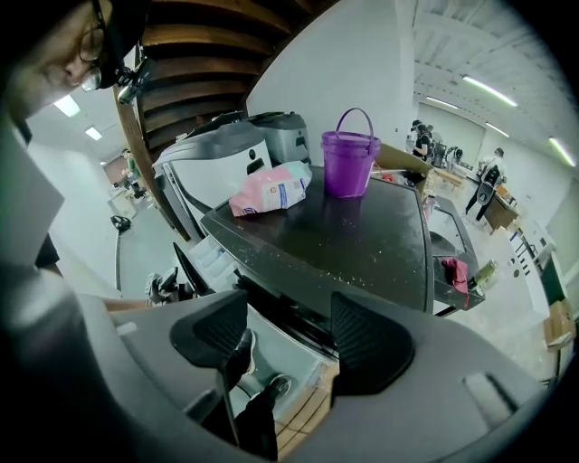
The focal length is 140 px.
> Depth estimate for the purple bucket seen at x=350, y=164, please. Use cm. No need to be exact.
32
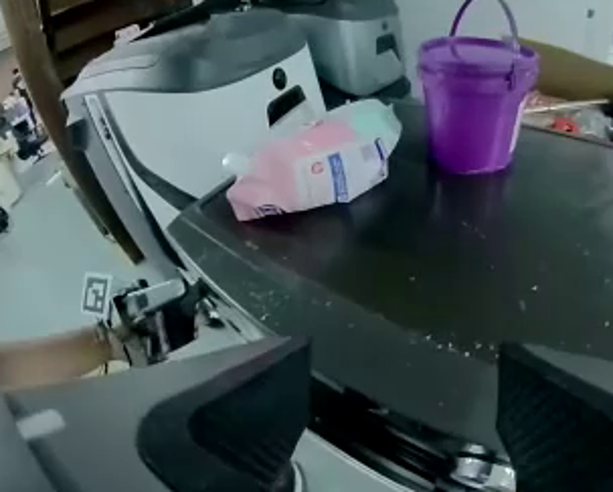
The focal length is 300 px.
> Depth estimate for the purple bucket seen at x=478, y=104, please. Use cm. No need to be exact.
30
